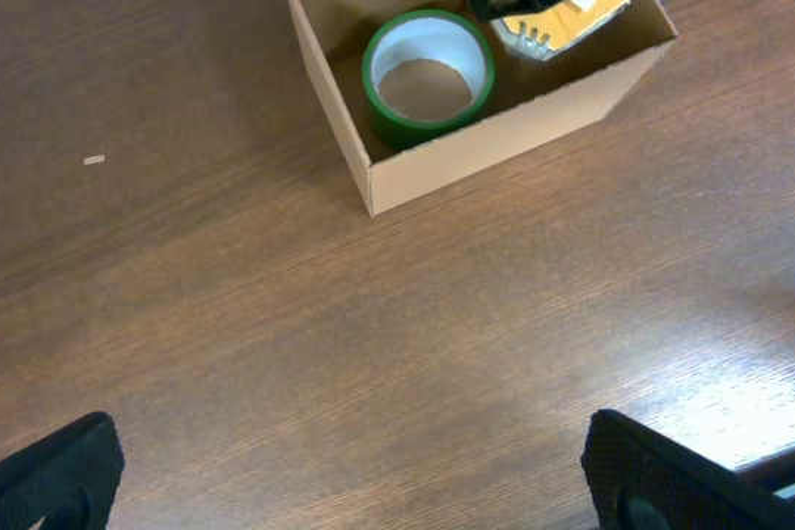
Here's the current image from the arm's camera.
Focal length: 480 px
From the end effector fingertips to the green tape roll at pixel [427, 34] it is 32.7 centimetres.
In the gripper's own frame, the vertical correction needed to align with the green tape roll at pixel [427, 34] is 7.1 centimetres up.
